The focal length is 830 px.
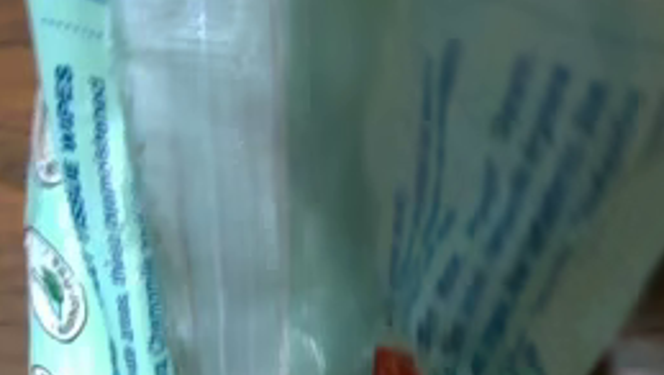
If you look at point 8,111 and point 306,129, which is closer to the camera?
point 306,129

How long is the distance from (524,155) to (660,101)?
0.014m

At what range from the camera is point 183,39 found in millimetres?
87

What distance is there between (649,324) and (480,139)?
31mm

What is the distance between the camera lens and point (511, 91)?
83mm

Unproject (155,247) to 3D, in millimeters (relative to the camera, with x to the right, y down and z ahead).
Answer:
(-20, 7, 95)

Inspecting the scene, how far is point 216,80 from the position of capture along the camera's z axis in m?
0.088

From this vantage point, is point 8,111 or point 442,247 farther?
point 8,111

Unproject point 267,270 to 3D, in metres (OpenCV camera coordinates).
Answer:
(-0.007, 0.009, 0.092)

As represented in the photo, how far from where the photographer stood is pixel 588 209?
87 millimetres

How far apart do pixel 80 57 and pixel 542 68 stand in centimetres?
4.9

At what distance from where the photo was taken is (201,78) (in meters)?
0.088

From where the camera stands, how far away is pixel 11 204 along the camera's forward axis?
11.4cm

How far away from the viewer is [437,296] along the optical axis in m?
0.091

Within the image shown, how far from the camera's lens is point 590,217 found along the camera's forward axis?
8.7 centimetres

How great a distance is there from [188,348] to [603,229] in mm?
49

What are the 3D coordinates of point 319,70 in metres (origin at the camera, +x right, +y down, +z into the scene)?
(-0.001, -0.012, 0.087)

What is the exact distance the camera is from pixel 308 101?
0.087 metres
